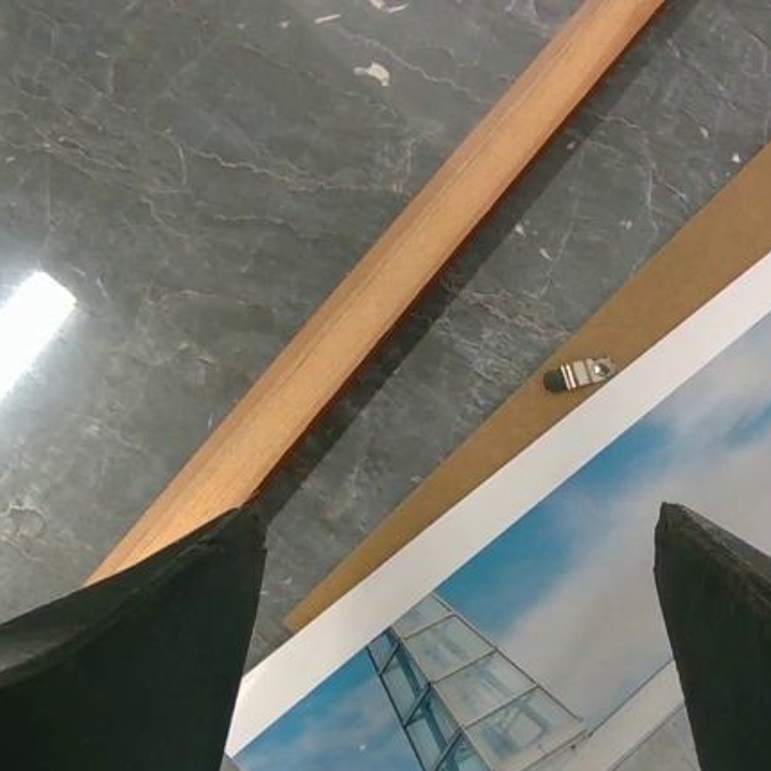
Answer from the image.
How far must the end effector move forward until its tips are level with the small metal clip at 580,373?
7.8 cm
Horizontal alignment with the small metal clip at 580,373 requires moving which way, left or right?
right
